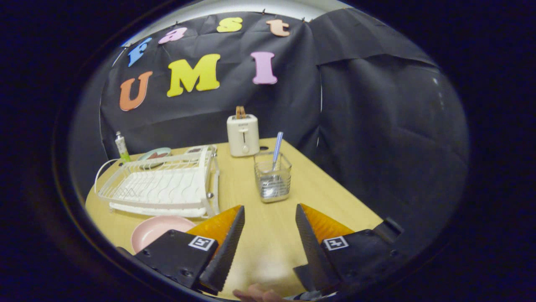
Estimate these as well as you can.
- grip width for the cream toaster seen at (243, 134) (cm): 11.6
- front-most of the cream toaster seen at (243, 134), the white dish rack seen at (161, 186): white dish rack
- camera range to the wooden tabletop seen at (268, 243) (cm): 19.2
